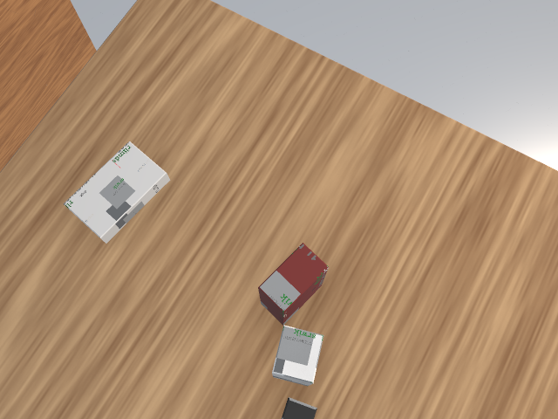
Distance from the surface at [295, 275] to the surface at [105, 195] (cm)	19
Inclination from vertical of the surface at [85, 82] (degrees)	90
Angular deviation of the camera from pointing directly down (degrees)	19
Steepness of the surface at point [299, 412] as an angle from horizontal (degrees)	0
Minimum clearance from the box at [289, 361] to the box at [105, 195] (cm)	17
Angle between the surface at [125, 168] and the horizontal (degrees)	0
